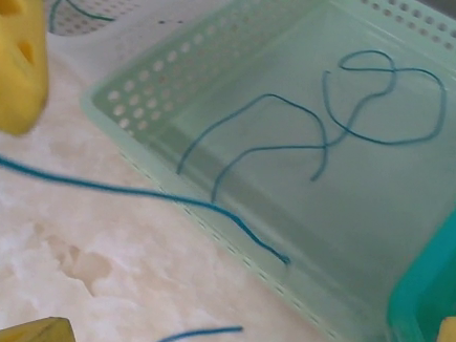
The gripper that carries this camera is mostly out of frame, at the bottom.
Prompt: Along the tool's pointing axis, how far past the tip is the pale green basket at 235,52?
[1] 344mm [2] 594mm
Response: [1]

Prompt: For the fingers to point straight at the pale green basket at 235,52, how much horizontal and vertical travel is needed?
Response: 18mm to the left, 12mm up

